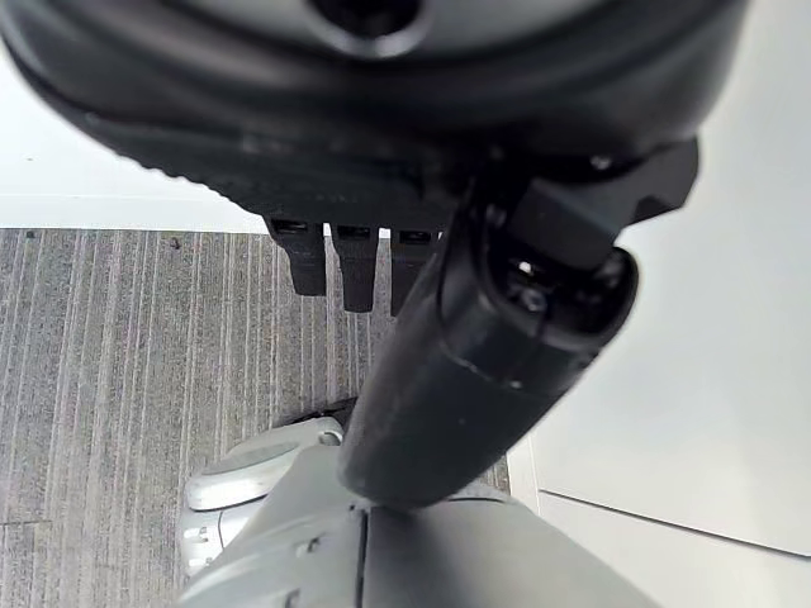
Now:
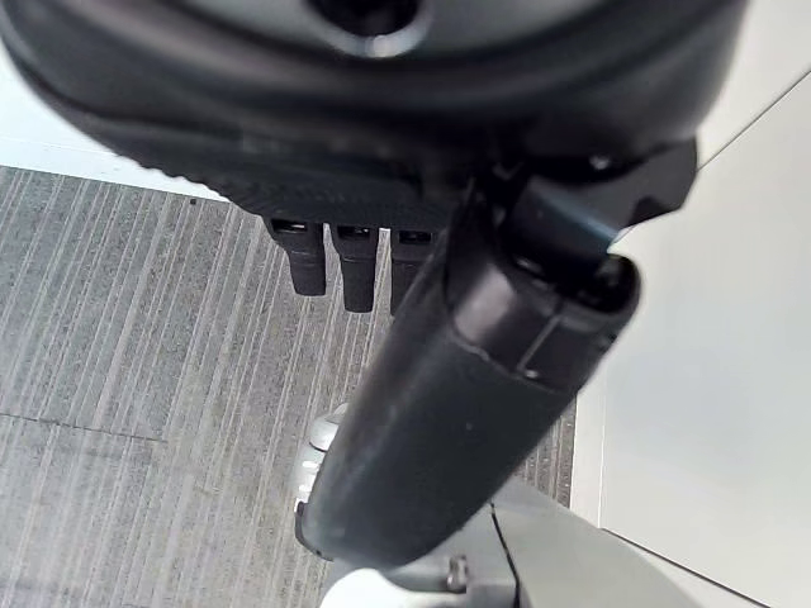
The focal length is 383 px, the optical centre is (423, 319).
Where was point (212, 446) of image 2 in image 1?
[107, 513]
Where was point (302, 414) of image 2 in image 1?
[211, 452]
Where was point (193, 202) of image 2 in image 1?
[29, 234]
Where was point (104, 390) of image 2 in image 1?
out of view
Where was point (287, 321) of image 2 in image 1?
[173, 351]
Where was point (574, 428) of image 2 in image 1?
hidden
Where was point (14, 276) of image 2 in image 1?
out of view
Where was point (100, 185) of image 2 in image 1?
out of view
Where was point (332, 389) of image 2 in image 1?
[242, 416]
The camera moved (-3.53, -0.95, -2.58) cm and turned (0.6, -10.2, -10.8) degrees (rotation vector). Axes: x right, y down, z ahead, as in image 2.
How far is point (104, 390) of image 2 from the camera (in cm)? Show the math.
Same point in image 1: out of view, so can't triangulate
Depth ≈ 62.3 cm
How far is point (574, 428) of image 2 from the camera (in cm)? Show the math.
Same point in image 1: hidden, so can't triangulate
Depth ≈ 61.9 cm
